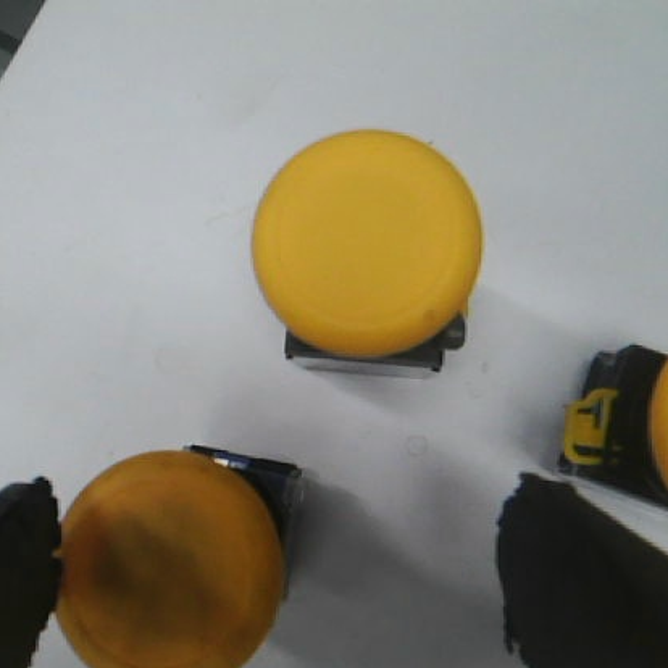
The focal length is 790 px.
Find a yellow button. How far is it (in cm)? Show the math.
Pixel: (368, 225)
Edges: (254, 243), (481, 243)
Size in the image = 481 - 254 = 227 px
Real size ~ 3.8 cm
Distance = focal length * real size / size in the image = 790 * 3.8 / 227 = 13.2 cm
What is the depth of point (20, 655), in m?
0.109
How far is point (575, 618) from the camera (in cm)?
10.3
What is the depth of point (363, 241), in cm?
13.0
